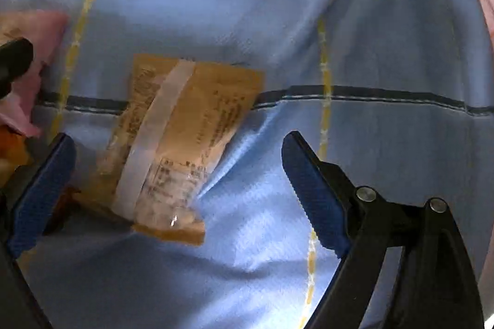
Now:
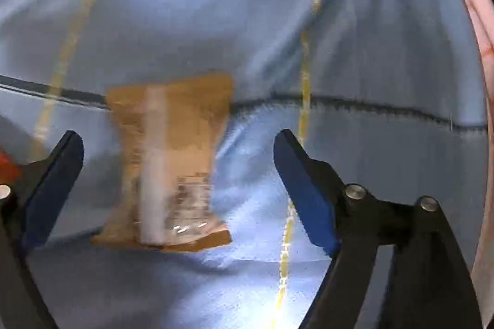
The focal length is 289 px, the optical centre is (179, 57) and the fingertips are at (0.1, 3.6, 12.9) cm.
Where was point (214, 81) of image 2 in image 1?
[235, 73]
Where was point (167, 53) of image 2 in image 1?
[179, 50]
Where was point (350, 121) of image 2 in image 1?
[370, 111]
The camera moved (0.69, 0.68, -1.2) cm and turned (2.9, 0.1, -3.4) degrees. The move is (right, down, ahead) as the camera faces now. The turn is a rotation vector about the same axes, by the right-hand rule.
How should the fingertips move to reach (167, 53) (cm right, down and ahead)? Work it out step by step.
In image 1: (179, 50)
Lens distortion: small
Corrected for the turn = (179, 50) rotated by (-2.9, -0.1, 3.4) degrees = (178, 65)
Parallax in y = 65 - 53 = 12 px
Pixels from centre = 65 - 57 = 8 px
Depth = (focal length * move down - pixels from centre * move ahead) / parallax = (289 * 0.68 - 8 * (-1.2)) / 12 = (196.52 - (-9.6)) / 12 = 206.12 / 12 = 17.2 cm
Right of the camera = (x - centre x) * depth / focal length = (167 - 179) * 17.2 / 289 = -0.7 cm
Down from the camera = (y - centre y) * depth / focal length = (53 - 57) * 17.2 / 289 = -0.2 cm
From the fingertips = (right, down, depth) - fingertips = (-0.7, -0.2, 17.2) - (0.1, 3.6, 12.9) = (-0.8, -3.8, 4.3) cm
Between the fingers? no
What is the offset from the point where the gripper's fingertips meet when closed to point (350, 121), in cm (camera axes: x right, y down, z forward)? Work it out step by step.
In image 1: (370, 111)
Lens distortion: too large to triangulate
Depth: about 16.0 cm
Right of the camera: about 11.0 cm
Down from the camera: about 4.2 cm
From the fingertips = (right, down, depth) - fingertips = (11.0, 4.2, 16.0) - (0.1, 3.6, 12.9) = (10.9, 0.6, 3.1) cm
Between the fingers? no
